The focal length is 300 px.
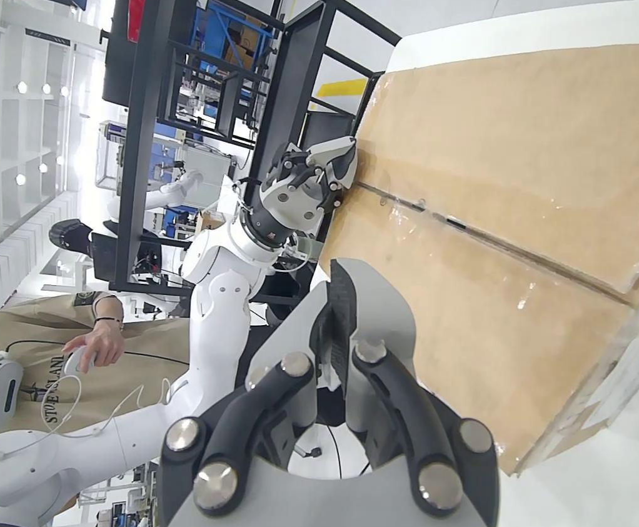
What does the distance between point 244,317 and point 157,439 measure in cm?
27.2

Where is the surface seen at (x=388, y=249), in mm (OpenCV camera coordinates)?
(63, -11, 277)

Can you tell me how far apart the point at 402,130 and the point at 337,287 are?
230 mm

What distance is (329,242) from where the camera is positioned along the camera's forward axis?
37.9 centimetres

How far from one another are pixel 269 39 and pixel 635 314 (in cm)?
411.3

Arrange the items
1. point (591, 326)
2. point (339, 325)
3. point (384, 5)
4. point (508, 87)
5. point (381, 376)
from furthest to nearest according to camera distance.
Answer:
1. point (384, 5)
2. point (508, 87)
3. point (591, 326)
4. point (339, 325)
5. point (381, 376)

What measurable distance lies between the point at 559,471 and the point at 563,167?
30.0 centimetres

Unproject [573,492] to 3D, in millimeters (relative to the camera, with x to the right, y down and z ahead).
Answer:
(239, 219, 254)

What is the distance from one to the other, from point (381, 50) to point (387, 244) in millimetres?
1895

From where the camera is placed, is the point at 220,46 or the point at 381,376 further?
the point at 220,46

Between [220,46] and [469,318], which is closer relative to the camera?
[469,318]

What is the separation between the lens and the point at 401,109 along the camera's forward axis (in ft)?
0.944

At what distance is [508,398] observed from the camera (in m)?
0.167

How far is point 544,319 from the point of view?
15.6cm

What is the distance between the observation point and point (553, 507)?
0.265 m

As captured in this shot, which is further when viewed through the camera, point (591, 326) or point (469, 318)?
point (469, 318)

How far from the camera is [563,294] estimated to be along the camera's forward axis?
5.87 inches

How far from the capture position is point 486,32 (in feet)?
1.308

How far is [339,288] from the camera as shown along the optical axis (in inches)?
4.31

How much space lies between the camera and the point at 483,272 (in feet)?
0.627

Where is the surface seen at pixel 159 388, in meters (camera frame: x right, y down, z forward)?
(-0.401, 0.315, 0.785)

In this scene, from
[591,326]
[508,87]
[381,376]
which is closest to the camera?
[381,376]

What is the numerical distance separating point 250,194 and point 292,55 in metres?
0.437
